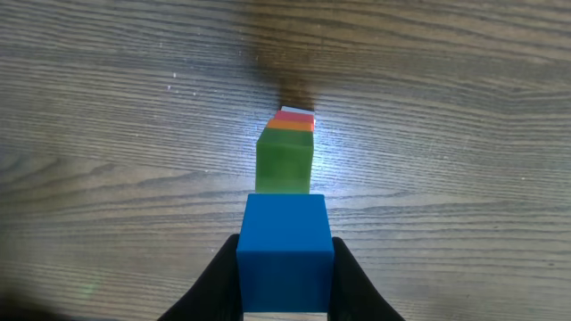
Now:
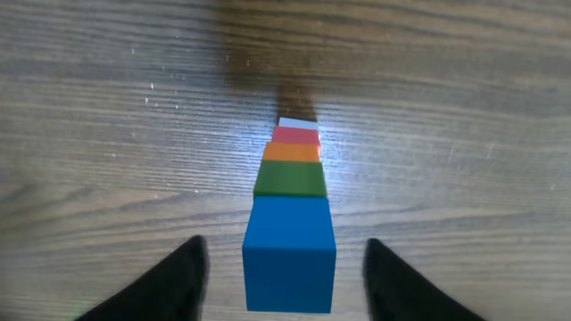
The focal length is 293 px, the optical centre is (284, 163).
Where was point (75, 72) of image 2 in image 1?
[111, 61]
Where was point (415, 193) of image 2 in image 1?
[400, 179]
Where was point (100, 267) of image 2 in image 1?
[115, 239]
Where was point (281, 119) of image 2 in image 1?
[283, 107]
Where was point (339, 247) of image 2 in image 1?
[332, 228]
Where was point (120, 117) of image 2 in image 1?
[145, 101]
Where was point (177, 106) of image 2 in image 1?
[194, 93]
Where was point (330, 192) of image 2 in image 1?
[324, 175]
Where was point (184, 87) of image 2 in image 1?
[201, 77]
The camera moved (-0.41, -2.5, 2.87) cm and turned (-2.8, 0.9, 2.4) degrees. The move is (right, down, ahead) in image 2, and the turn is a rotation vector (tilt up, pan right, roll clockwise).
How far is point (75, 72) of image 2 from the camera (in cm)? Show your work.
In image 1: (111, 61)
Lens distortion: small
Without the rotation = (111, 61) rotated by (2.8, -0.9, -2.4) degrees = (97, 51)
Disparity in x = 97 - 75 = 22 px
Pixels from centre = 97 - 284 = -187 px
Depth = (focal length * move right - pixels from centre * move ahead) / disparity = (293 * (-0.41) - (-187) * 2.87) / 22 = (-120.13 - (-536.69)) / 22 = 416.56 / 22 = 18.9 cm
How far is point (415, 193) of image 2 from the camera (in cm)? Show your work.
In image 1: (400, 179)
Lens distortion: small
Without the rotation = (400, 179) rotated by (2.8, -0.9, -2.4) degrees = (395, 160)
Disparity in y = 160 - 193 = -33 px
Pixels from centre = 160 - 163 = -3 px
Depth = (focal length * move down - pixels from centre * move ahead) / disparity = (293 * (-2.5) - (-3) * 2.87) / (-33) = (-732.5 - (-8.61)) / (-33) = -723.89 / (-33) = 21.9 cm
